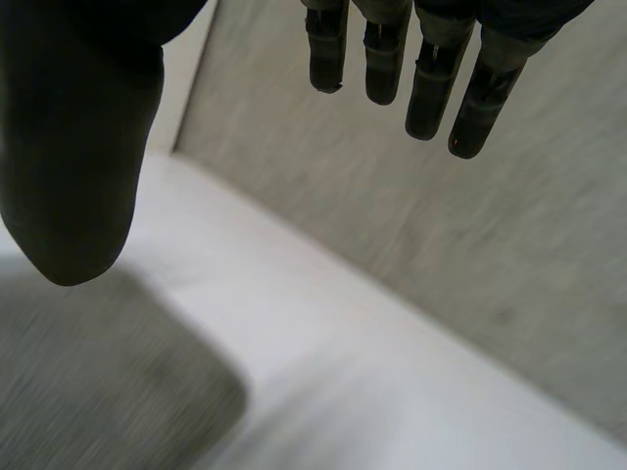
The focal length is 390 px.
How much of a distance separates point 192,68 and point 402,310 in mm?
682

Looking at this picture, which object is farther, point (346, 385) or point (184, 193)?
point (184, 193)

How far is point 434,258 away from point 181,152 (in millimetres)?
636

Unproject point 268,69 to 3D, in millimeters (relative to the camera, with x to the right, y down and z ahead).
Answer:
(-83, -329, 778)

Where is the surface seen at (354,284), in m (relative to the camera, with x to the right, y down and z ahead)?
(0.075, 0.089, 0.655)

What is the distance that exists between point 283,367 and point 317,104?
1.597 ft

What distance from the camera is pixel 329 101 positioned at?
0.711m

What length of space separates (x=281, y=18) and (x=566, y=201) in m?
0.601

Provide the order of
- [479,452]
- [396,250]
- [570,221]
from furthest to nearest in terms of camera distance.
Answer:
1. [396,250]
2. [570,221]
3. [479,452]

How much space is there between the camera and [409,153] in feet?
2.102

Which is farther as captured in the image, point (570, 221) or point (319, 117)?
point (319, 117)

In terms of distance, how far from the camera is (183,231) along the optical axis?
627 millimetres

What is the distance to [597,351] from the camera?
20.68 inches

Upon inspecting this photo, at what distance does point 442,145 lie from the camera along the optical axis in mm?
612

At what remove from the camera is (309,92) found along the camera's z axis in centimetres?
73.2

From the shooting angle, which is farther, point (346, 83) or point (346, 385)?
point (346, 83)

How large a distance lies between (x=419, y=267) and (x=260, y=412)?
0.368 metres

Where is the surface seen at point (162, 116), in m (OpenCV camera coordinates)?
(-0.330, -0.259, 0.858)

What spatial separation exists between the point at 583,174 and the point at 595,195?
3.1cm

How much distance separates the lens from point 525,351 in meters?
0.571

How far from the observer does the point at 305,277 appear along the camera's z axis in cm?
62.0

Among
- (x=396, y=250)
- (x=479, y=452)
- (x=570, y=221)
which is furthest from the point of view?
(x=396, y=250)

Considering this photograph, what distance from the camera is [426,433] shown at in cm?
43.1
